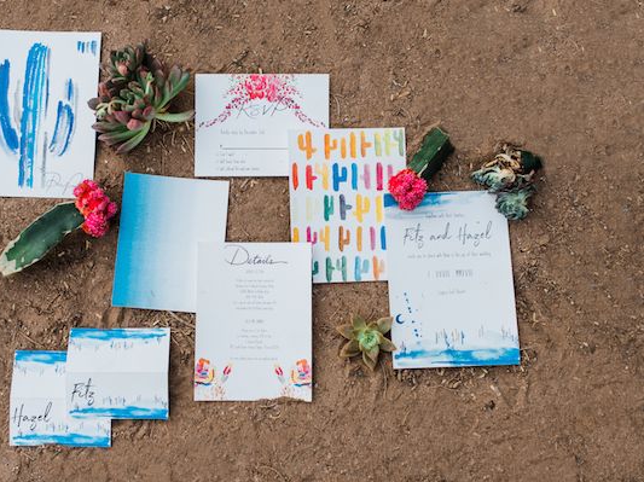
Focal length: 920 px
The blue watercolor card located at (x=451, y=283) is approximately 127 mm in width.
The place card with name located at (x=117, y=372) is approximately 100 mm in width.
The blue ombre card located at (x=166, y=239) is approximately 104 mm in width.
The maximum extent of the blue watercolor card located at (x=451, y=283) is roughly 178 mm.
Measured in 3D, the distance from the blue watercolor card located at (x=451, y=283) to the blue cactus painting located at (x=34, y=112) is 462 mm.
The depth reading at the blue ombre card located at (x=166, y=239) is 931 mm.
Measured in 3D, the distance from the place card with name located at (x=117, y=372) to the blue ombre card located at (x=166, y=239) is 142 mm.
